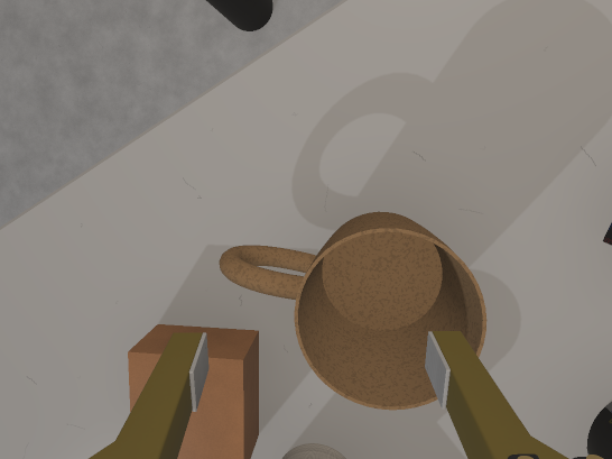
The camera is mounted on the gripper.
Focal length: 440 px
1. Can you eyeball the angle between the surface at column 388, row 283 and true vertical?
90°
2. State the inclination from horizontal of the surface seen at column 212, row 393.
0°
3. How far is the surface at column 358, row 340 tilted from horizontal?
85°
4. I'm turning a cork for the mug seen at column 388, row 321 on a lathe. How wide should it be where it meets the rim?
6.9 cm
